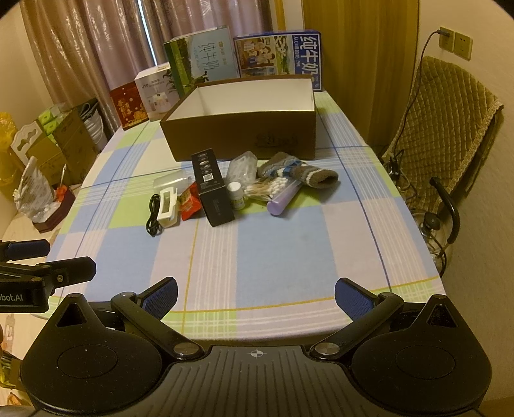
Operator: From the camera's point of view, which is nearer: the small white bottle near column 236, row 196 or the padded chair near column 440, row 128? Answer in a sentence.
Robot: Weighing the small white bottle near column 236, row 196 against the padded chair near column 440, row 128 for camera distance, the nearer is the small white bottle.
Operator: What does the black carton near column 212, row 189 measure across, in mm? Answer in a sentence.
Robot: Measured across, the black carton near column 212, row 189 comes to 42 mm.
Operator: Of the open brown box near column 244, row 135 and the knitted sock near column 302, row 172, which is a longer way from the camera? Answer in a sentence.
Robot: Ranking the open brown box near column 244, row 135 and the knitted sock near column 302, row 172 by depth, the farther comes out as the open brown box.
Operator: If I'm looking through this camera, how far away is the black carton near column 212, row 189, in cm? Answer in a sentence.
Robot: In camera coordinates, the black carton near column 212, row 189 has a depth of 35.8 cm.
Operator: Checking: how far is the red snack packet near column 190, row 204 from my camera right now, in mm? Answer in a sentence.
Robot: From where the picture was taken, the red snack packet near column 190, row 204 is about 423 mm away.
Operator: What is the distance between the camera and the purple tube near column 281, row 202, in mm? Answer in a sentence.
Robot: The purple tube near column 281, row 202 has a depth from the camera of 385 mm.
